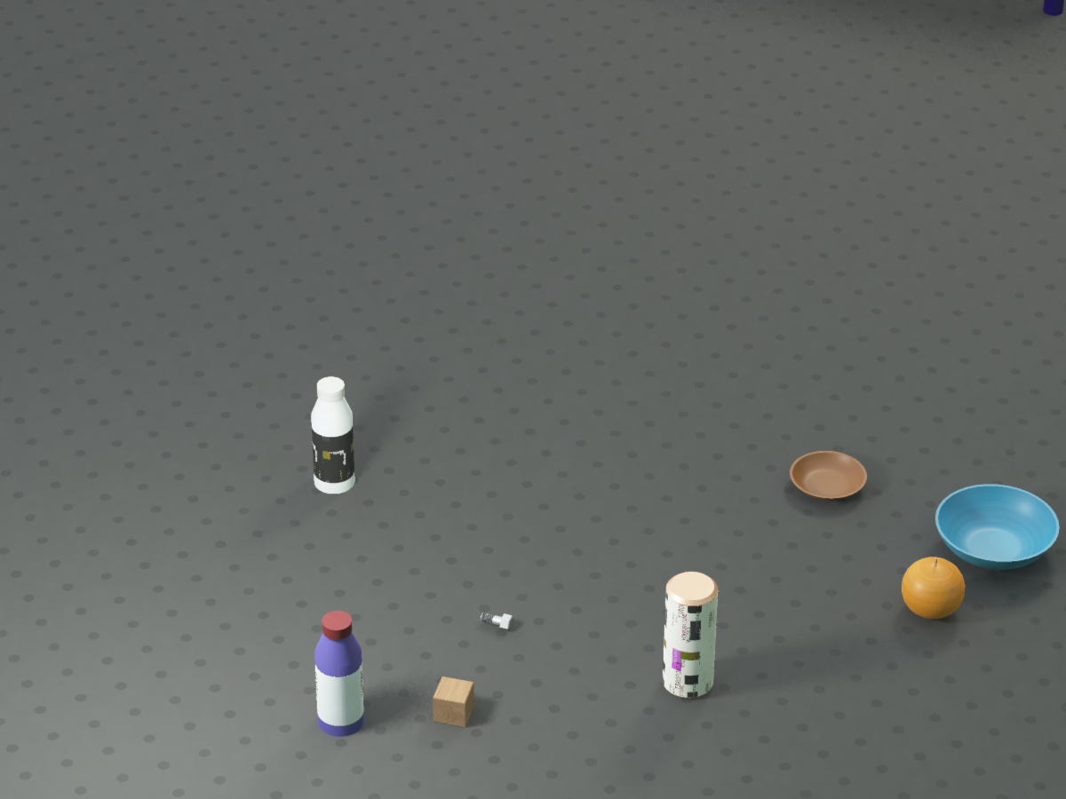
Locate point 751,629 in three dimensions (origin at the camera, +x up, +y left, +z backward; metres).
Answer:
(-0.246, -0.234, -3.449)

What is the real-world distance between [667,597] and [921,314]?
76.8 centimetres

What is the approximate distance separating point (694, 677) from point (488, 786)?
250 millimetres

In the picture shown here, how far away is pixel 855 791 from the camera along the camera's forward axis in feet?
10.665

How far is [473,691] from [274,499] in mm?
417

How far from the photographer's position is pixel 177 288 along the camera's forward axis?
395.6 centimetres

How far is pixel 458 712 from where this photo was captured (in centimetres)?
331.3

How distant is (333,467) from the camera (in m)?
3.610

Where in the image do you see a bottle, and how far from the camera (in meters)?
[332, 438], 3.585 meters

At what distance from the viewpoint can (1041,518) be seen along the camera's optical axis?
3.564 metres

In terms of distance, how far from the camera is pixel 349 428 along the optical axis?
3592mm

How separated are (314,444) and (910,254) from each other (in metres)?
0.860

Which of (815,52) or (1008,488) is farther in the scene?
(815,52)

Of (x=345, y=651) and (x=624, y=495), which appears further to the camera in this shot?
(x=624, y=495)

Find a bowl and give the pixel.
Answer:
(997,526)

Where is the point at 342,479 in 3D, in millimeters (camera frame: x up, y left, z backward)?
(-90, 214, -3624)

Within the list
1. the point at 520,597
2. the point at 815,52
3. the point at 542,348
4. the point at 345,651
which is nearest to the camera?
the point at 345,651

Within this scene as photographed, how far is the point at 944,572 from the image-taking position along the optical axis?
3.433 metres

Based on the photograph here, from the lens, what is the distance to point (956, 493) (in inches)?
140.85
